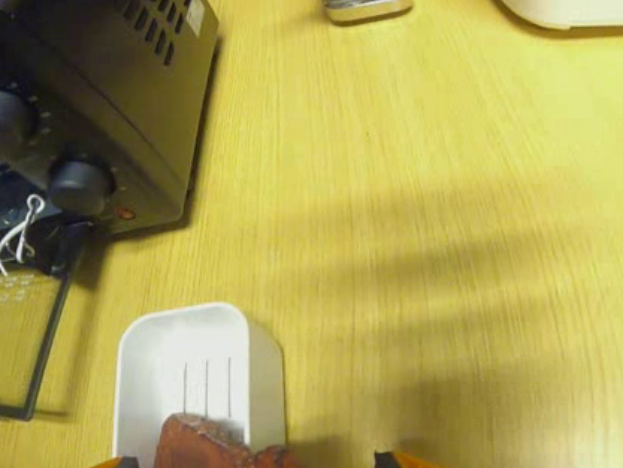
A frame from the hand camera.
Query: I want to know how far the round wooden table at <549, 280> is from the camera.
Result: Seen from the camera, the round wooden table at <549, 280> lies at a depth of 8.7 inches.
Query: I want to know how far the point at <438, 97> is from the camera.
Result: Seen from the camera, the point at <438, 97> lies at a depth of 12.2 inches.
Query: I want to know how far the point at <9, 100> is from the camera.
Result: Seen from the camera, the point at <9, 100> lies at a depth of 7.5 inches.
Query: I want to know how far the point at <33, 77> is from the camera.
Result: Seen from the camera, the point at <33, 77> lies at a depth of 7.5 inches.
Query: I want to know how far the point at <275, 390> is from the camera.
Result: Seen from the camera, the point at <275, 390> lies at a depth of 8.7 inches.
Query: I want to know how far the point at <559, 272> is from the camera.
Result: Seen from the camera, the point at <559, 272> lies at a depth of 8.7 inches.
